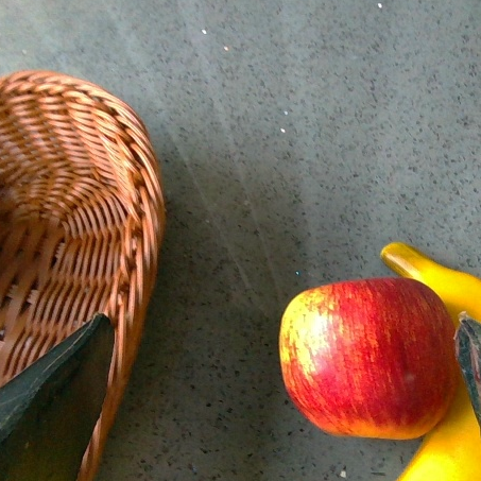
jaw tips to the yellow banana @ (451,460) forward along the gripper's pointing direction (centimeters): 2.0
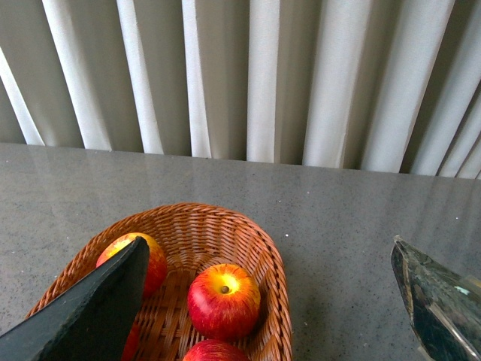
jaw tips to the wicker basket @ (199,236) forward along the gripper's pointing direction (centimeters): 25.0
